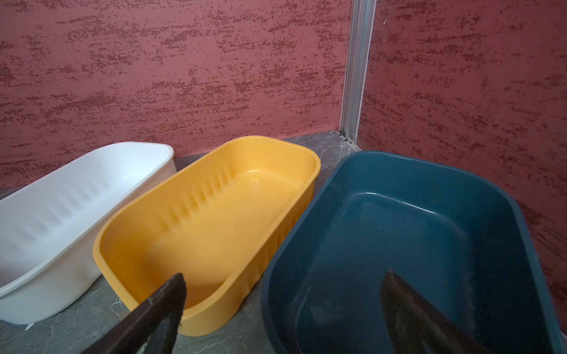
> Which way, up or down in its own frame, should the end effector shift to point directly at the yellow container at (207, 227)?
down
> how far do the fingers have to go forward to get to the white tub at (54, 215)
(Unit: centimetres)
about 17.3 cm
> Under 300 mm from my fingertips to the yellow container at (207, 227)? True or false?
true
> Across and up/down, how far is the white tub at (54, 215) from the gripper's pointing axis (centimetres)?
left 32.6 cm and down 9.6 cm
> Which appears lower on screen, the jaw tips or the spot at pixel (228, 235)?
the jaw tips
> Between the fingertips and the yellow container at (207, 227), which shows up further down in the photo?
the fingertips
